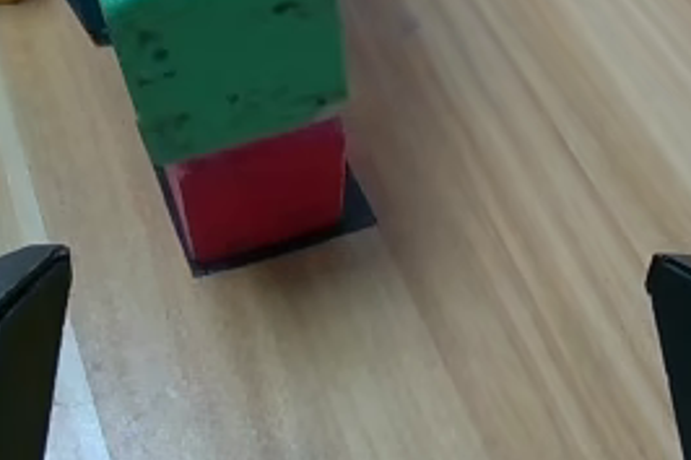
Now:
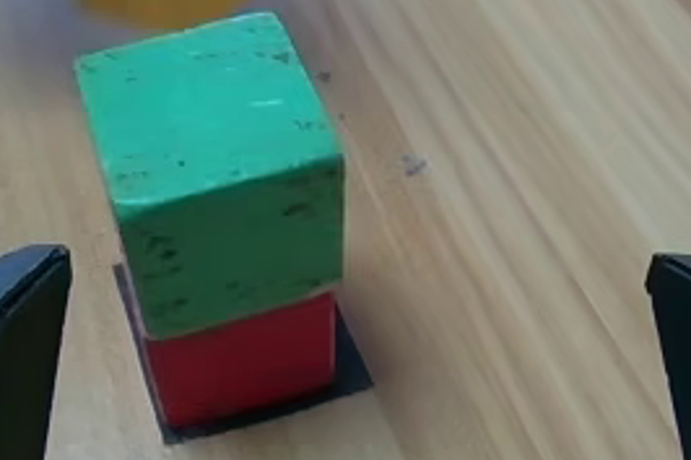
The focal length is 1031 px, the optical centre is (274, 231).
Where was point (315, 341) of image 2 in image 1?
[323, 179]
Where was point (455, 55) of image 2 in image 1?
out of view
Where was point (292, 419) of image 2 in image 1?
[306, 253]
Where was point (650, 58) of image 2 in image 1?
out of view
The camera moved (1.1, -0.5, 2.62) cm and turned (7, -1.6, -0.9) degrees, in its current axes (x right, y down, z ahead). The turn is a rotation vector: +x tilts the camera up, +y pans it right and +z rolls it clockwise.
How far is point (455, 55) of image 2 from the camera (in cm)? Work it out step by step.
Same point in image 1: out of view, so can't triangulate
Depth: about 30.3 cm
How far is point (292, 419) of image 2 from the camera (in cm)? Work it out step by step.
Same point in image 1: (306, 253)
Lens distortion: small
Corrected for the turn = (306, 253) rotated by (-7, 1.6, 0.9) degrees = (334, 381)
Disparity in x = 334 - 292 = 42 px
Pixels from centre = 334 - 274 = 60 px
Depth = (focal length * move right - pixels from centre * move ahead) / disparity = (1031 * 1.1 - 60 * 2.62) / 42 = (1134.1 - 157.2) / 42 = 976.9 / 42 = 23.3 cm
